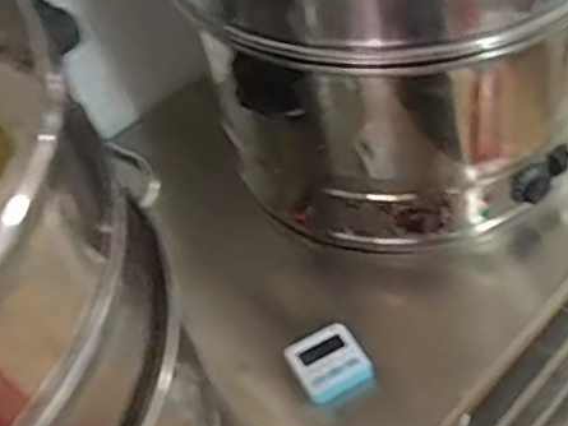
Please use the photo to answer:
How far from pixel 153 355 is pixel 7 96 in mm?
225

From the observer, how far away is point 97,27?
3.730ft

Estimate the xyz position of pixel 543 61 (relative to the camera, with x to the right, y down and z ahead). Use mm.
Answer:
(304, -178, 903)

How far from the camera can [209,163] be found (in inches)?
47.23

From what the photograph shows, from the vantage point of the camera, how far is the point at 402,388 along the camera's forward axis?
4.124ft

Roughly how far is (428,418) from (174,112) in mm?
638

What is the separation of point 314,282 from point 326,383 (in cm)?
38.2

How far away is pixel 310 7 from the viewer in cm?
78.7

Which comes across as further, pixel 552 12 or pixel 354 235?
pixel 354 235

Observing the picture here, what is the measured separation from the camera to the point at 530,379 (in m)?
1.017

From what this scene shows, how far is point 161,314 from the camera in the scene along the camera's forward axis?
1.932 feet

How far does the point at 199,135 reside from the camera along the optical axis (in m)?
1.184

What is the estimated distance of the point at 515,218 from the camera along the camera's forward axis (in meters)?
0.986

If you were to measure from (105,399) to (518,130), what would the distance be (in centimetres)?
60.0

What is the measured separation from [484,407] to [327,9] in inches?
21.66

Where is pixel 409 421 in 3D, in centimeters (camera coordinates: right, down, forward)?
(21.2, 35.5, 127.9)

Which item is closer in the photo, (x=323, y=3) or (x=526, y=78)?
(x=323, y=3)

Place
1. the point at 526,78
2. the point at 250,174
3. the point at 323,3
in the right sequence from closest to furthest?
the point at 323,3
the point at 526,78
the point at 250,174

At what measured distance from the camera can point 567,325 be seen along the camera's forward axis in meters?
1.019

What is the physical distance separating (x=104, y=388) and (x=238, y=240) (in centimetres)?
63.9

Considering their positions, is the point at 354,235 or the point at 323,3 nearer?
the point at 323,3

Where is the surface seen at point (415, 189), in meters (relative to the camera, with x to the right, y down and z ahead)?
(0.165, -0.030, 0.970)

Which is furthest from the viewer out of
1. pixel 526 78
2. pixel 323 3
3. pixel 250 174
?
pixel 250 174
